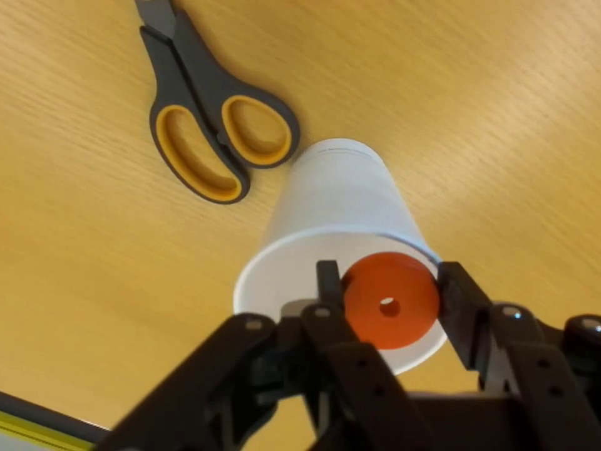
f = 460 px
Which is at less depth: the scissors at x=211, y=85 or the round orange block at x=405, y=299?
the round orange block
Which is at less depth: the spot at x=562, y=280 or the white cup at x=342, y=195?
the white cup at x=342, y=195
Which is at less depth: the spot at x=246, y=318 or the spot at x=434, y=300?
the spot at x=246, y=318
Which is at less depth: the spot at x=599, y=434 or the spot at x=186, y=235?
the spot at x=599, y=434
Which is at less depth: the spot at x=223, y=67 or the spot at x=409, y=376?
the spot at x=223, y=67
